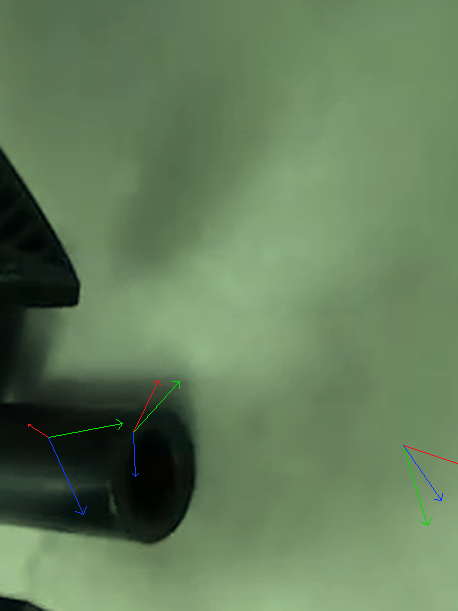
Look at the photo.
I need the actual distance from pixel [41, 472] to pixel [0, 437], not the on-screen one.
0.010m.
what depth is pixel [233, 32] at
0.119m.
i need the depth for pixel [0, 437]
0.120m.
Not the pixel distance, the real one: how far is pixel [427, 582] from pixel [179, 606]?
0.035m.
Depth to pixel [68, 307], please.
0.131m.
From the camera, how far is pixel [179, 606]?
0.117m.
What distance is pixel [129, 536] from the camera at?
0.110m.
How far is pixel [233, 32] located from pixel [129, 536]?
0.068m.
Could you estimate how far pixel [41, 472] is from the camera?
0.114m.
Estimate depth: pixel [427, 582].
0.099m.
